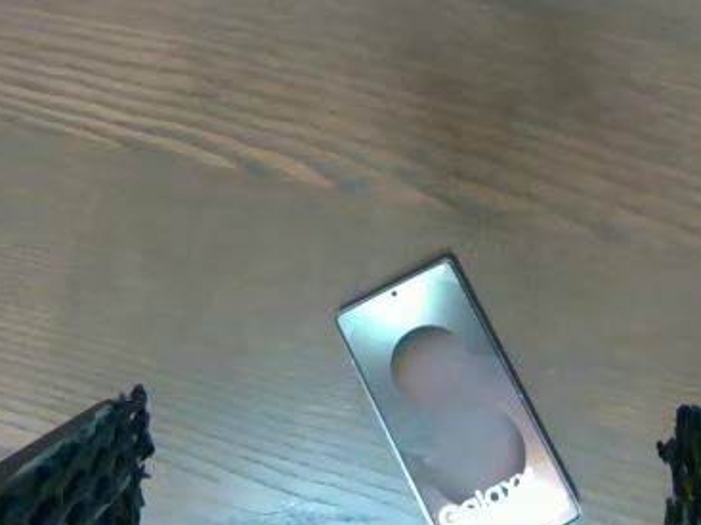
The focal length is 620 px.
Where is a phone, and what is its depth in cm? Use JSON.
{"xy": [489, 482], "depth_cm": 34.9}
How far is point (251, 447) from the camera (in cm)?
35.6
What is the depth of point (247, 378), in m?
0.36
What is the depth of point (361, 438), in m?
0.36
